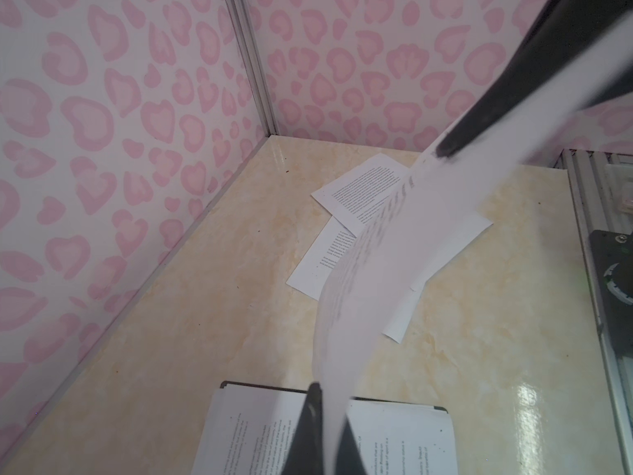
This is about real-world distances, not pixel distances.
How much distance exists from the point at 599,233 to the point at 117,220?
816 mm

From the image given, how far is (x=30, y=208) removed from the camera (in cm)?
38.4

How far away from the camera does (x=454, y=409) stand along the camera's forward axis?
339 millimetres

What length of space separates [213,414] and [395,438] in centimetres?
23.7

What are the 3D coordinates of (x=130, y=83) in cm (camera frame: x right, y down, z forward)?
(-31.3, -24.3, 47.3)

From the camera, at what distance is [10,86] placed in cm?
34.9

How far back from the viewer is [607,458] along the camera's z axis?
29.1 centimetres

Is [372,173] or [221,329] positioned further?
[372,173]

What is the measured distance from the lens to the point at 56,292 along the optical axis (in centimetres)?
42.8

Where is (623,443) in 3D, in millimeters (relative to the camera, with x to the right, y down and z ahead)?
(339, 212, 296)

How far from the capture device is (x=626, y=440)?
29.7 centimetres

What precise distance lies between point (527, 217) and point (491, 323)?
0.226m

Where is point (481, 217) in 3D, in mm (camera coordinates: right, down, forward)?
(308, -35, 510)

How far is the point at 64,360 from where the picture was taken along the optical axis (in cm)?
45.3

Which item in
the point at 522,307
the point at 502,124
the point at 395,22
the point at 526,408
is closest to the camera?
the point at 502,124

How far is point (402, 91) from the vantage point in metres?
0.643

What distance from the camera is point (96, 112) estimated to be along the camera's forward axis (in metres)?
0.436

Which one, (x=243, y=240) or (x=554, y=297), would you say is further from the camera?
(x=243, y=240)

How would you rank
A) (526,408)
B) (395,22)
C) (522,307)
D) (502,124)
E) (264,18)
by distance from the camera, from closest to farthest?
(502,124) → (526,408) → (522,307) → (395,22) → (264,18)

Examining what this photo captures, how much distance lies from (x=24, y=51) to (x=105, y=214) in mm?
218

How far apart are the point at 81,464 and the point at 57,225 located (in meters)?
0.309

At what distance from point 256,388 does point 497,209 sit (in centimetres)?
51.2

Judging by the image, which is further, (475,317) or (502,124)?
(475,317)
